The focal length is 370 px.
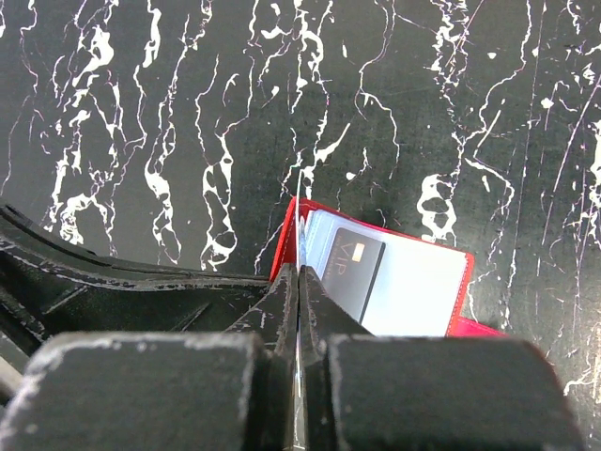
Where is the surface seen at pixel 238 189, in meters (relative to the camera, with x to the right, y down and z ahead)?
(-0.050, -0.031, 0.284)

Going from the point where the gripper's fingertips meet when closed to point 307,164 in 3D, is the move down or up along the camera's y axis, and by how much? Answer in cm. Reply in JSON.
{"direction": "up", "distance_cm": 6.7}

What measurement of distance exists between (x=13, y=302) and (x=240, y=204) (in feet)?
0.595

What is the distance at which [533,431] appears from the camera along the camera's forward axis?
0.029m

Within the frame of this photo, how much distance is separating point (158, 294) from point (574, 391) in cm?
24.7

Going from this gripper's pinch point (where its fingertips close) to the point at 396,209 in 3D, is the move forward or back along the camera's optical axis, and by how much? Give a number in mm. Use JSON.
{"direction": "forward", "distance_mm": 107}

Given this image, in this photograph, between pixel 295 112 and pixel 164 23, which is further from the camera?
pixel 164 23

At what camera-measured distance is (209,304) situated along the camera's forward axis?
0.517 ft

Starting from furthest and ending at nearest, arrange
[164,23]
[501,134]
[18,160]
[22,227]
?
[18,160] > [164,23] > [501,134] > [22,227]

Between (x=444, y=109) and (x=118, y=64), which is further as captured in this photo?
(x=118, y=64)

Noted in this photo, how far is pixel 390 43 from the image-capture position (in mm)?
267

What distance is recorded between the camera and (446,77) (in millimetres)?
255

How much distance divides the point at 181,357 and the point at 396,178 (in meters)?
0.241

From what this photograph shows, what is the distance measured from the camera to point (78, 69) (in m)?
0.331

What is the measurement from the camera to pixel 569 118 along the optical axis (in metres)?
0.235

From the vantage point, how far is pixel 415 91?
26.0 cm

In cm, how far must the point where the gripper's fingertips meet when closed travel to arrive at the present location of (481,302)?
15.0

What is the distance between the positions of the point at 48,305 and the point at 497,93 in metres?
0.276

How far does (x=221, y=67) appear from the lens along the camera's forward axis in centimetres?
29.7

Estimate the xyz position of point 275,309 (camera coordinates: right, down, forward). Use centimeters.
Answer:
(-0.8, 2.1, 9.8)

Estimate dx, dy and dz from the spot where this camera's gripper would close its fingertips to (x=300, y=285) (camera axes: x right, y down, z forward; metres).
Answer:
(0.000, -0.001, -0.029)

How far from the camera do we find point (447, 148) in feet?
0.825

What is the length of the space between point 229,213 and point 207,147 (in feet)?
0.188

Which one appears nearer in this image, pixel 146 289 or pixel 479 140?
pixel 146 289

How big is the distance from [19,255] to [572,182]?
287 millimetres

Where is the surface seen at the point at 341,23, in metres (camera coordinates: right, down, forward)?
(0.028, -0.156, 0.276)

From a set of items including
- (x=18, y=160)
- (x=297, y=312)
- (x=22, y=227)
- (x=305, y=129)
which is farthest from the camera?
(x=18, y=160)
